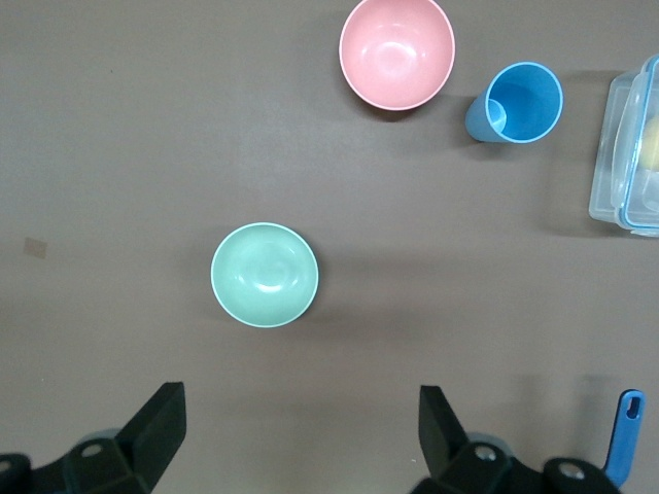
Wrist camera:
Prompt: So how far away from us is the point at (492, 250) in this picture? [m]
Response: 0.551 m

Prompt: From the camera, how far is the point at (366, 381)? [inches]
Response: 22.7 in

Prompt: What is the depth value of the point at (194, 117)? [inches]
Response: 20.6 in

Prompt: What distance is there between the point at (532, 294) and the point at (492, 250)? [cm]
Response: 8.8 cm

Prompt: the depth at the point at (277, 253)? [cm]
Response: 54.2 cm

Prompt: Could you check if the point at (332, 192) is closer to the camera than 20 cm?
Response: no

